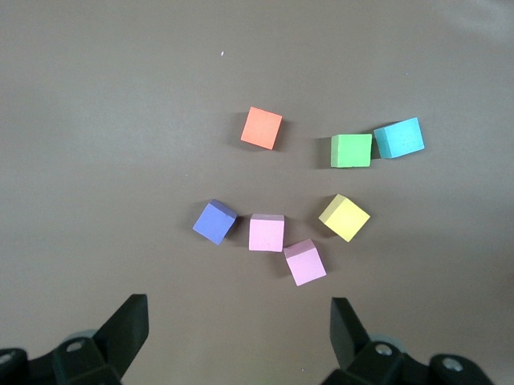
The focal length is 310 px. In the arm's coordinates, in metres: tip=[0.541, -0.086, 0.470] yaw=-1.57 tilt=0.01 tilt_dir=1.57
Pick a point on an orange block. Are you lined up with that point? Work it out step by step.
Orange block: at (263, 123)
Going straight down, the gripper lands at: (257, 205)
Offset right in the picture ≈ 0.014 m
Offset up in the picture ≈ 0.156 m
Picture right, in the arm's axes = (cos(yaw), sin(yaw)) = (cos(-1.57), sin(-1.57)) = (0.001, -1.000)
Picture up, in the arm's axes = (-sin(yaw), cos(yaw)) = (1.000, 0.001)
Move = offset right * picture right + offset up * picture up = 0.014 * (0.001, -1.000) + 0.156 * (1.000, 0.001) = (0.156, -0.014) m
Target = tip + move = (0.541, -0.086) + (0.156, -0.014) = (0.697, -0.100) m
Length of the move = sqrt(0.156^2 + (-0.014)^2) = 0.157 m
Lined up (within 0.02 m)? 0.157 >= 0.02, so no
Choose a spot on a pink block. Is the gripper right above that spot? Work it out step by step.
Pink block: at (302, 257)
Going straight down, the gripper lands at: (257, 205)
Offset right in the picture ≈ 0.083 m
Offset up in the picture ≈ -0.092 m
Picture right, in the arm's axes = (cos(yaw), sin(yaw)) = (cos(-1.57), sin(-1.57)) = (0.001, -1.000)
Picture up, in the arm's axes = (-sin(yaw), cos(yaw)) = (1.000, 0.001)
Move = offset right * picture right + offset up * picture up = 0.083 * (0.001, -1.000) + (-0.092) * (1.000, 0.001) = (-0.092, -0.083) m
Target = tip + move = (0.541, -0.086) + (-0.092, -0.083) = (0.449, -0.169) m
Length of the move = sqrt((-0.092)^2 + (-0.083)^2) = 0.124 m
Lined up (within 0.02 m)? 0.124 >= 0.02, so no
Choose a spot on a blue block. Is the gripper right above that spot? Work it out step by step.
Blue block: at (217, 220)
Going straight down, the gripper lands at: (257, 205)
Offset right in the picture ≈ -0.075 m
Offset up in the picture ≈ -0.019 m
Picture right, in the arm's axes = (cos(yaw), sin(yaw)) = (cos(-1.57), sin(-1.57)) = (0.001, -1.000)
Picture up, in the arm's axes = (-sin(yaw), cos(yaw)) = (1.000, 0.001)
Move = offset right * picture right + offset up * picture up = -0.075 * (0.001, -1.000) + (-0.019) * (1.000, 0.001) = (-0.019, 0.075) m
Target = tip + move = (0.541, -0.086) + (-0.019, 0.075) = (0.522, -0.011) m
Length of the move = sqrt((-0.019)^2 + 0.075^2) = 0.077 m
Lined up (within 0.02 m)? 0.077 >= 0.02, so no
